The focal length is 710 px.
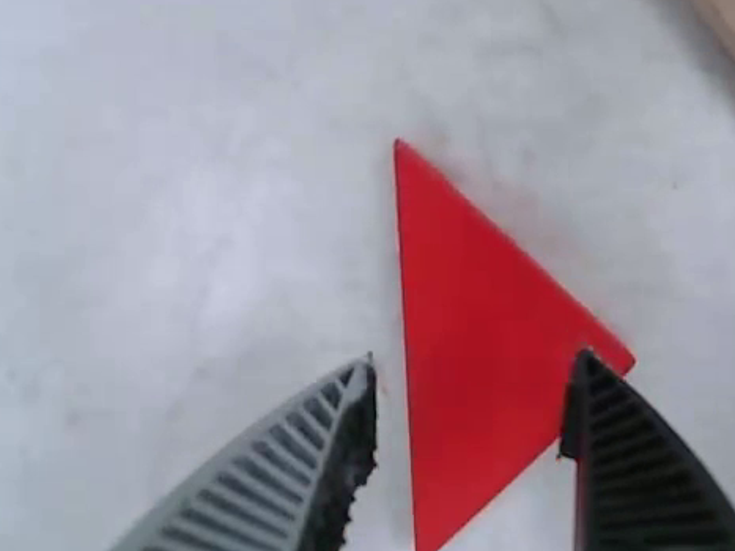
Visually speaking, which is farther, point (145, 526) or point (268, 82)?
point (268, 82)

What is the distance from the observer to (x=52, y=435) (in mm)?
189

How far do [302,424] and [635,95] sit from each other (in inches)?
3.70

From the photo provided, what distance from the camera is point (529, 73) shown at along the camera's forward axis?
5.74 inches

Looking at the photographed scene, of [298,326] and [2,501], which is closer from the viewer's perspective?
[298,326]

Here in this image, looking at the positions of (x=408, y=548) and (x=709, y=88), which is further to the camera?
(x=408, y=548)

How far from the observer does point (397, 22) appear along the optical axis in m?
0.150

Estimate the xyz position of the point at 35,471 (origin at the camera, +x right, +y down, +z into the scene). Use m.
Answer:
(-0.085, 0.050, 0.192)

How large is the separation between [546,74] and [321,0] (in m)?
0.051

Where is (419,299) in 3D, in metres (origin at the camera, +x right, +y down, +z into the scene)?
(0.011, 0.005, 0.149)

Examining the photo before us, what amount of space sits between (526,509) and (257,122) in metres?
0.107

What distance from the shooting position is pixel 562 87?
145 millimetres

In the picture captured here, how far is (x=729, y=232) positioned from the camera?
14.2 cm

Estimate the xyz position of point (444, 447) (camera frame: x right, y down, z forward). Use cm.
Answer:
(1.7, 3.8, 15.5)

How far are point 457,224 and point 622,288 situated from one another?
1.51 inches

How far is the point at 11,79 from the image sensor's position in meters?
0.173

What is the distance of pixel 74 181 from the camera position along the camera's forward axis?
0.572 feet

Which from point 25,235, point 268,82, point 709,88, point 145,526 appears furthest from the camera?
point 25,235

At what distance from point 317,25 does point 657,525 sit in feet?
0.388

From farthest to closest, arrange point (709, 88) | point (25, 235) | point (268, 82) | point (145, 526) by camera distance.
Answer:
point (25, 235) > point (268, 82) > point (709, 88) > point (145, 526)

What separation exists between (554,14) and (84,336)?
13.3 centimetres

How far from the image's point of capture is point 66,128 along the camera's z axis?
17.2 centimetres

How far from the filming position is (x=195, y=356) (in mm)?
175
